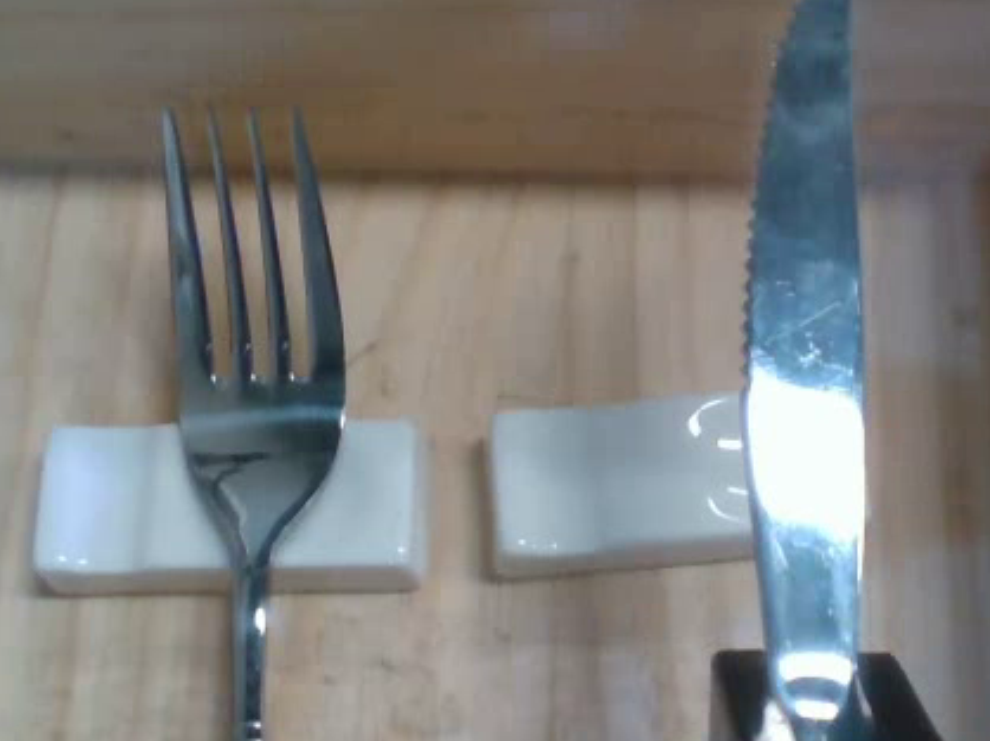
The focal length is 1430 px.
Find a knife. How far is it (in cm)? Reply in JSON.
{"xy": [804, 344], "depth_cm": 17.8}
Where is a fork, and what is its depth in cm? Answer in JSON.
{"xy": [261, 434], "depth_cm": 27.8}
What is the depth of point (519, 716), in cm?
28.5
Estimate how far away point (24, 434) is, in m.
0.306
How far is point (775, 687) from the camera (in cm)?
17.0
